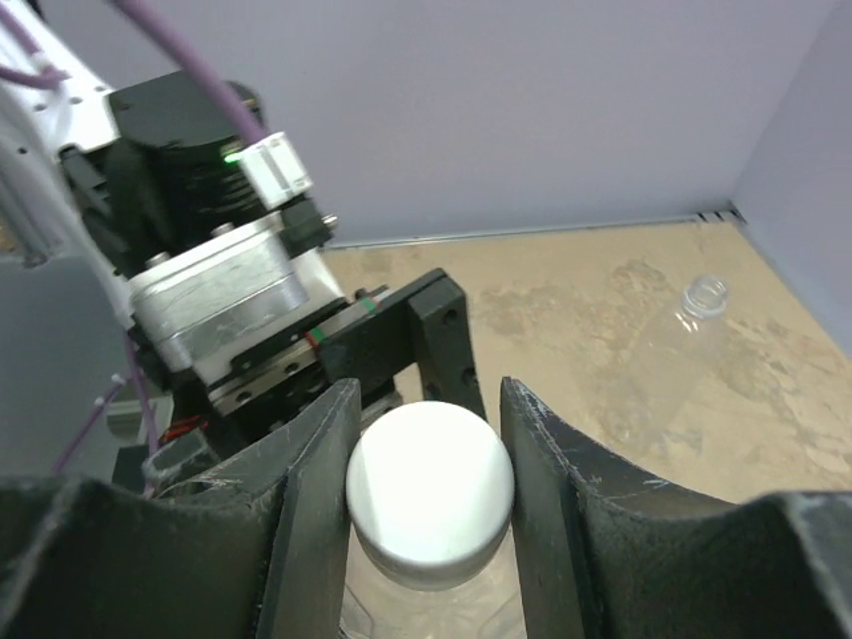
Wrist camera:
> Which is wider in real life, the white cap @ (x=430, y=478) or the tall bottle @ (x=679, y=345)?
the tall bottle
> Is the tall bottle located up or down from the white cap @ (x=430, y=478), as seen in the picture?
up
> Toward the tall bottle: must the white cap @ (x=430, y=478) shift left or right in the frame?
right
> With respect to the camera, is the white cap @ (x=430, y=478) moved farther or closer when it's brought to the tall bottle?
farther
